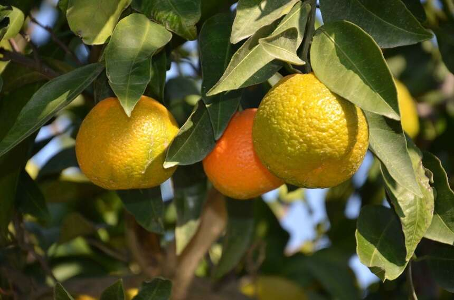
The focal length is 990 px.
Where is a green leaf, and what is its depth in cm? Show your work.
Pixel: (215, 70)
Opposite edges: (214, 15), (219, 136)
Span in the image = √((219 - 214)² + (136 - 15)²) = 121 px
Real span ≈ 8.3 cm
Distance from the camera = focal length · real span / span in the image = 990 · 8.3 / 121 = 67.9 cm
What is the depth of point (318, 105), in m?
0.60
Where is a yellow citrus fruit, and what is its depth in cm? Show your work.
Pixel: (309, 133)
Opposite edges: (264, 97), (356, 170)
Span in the image = √((356 - 264)² + (170 - 97)²) = 117 px
Real span ≈ 7.1 cm
Distance from the camera = focal length · real span / span in the image = 990 · 7.1 / 117 = 60.1 cm
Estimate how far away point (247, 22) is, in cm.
62.8
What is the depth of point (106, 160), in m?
0.65
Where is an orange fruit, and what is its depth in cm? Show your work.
Pixel: (126, 144)
Opposite edges: (77, 160), (178, 127)
Span in the image = √((178 - 77)² + (160 - 127)²) = 106 px
Real span ≈ 7.0 cm
Distance from the camera = focal length · real span / span in the image = 990 · 7.0 / 106 = 65.4 cm
